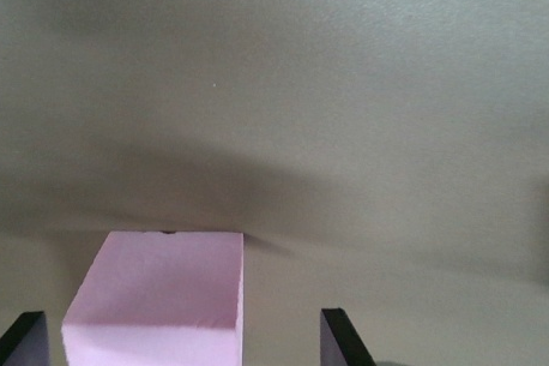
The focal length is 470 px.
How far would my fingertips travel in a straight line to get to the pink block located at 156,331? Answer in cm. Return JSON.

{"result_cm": 1.4}

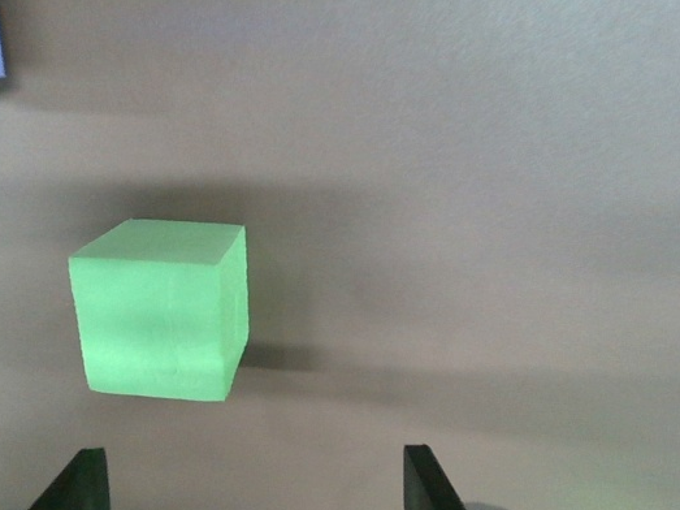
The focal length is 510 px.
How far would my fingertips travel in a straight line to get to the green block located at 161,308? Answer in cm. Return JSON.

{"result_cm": 6.3}

